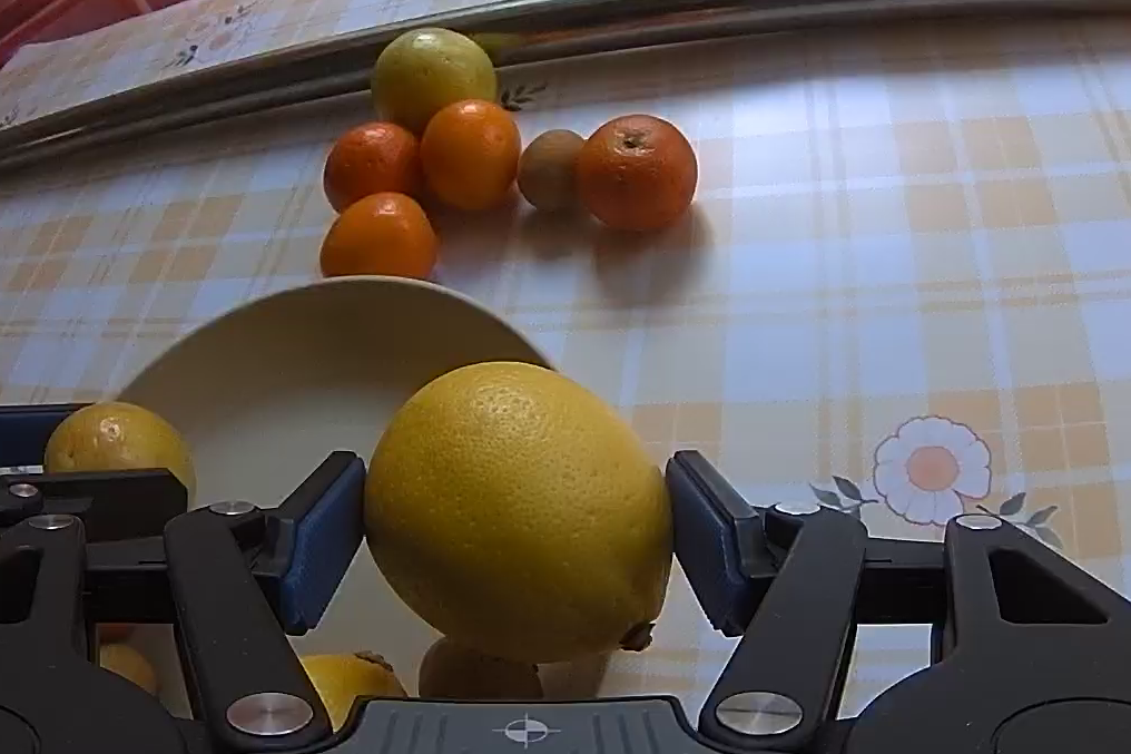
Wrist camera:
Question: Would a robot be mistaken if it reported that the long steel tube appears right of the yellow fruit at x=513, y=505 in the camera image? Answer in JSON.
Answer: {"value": "yes"}

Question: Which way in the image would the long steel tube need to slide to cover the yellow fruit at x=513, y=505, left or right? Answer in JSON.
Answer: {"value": "right"}

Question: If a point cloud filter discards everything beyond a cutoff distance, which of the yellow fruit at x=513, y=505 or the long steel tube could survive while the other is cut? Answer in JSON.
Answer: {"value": "the yellow fruit"}

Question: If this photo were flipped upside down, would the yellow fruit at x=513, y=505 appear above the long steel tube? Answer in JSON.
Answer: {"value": "yes"}

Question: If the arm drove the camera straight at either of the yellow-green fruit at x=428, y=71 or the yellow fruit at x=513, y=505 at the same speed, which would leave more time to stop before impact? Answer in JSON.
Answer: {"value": "the yellow-green fruit"}

